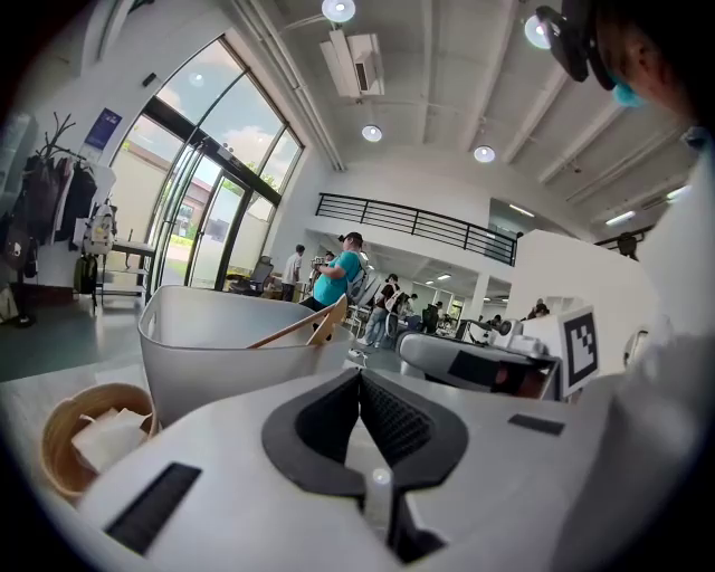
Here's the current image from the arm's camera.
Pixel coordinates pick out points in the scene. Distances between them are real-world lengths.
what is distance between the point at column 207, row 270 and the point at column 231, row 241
Looks like 30.5 in.
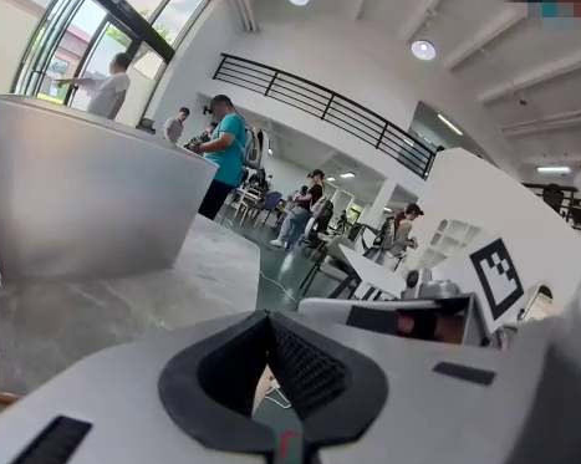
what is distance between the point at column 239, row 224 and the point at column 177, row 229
Looks like 129.4 in.
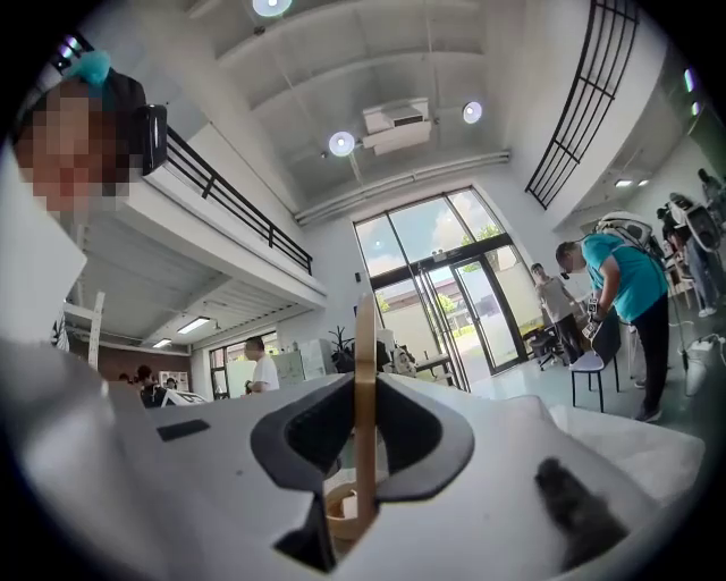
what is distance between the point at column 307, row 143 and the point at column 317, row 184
Looks like 47.3 in.
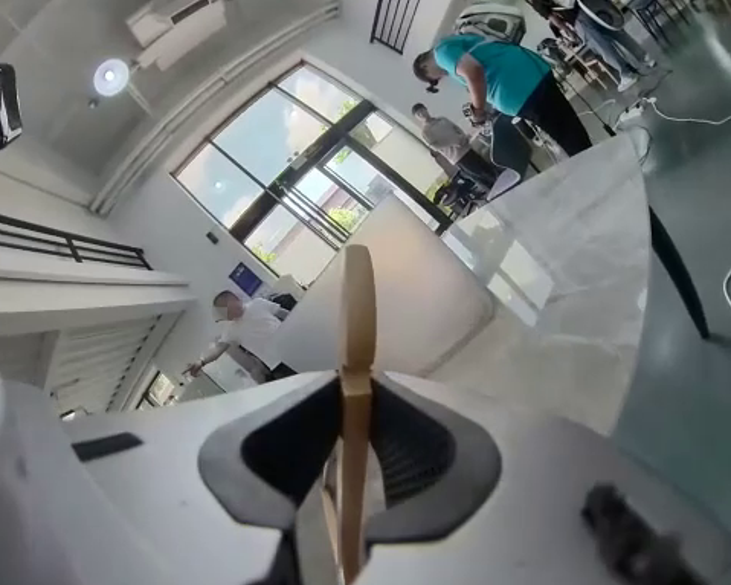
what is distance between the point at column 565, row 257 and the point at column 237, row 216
Looks like 155.7 in.
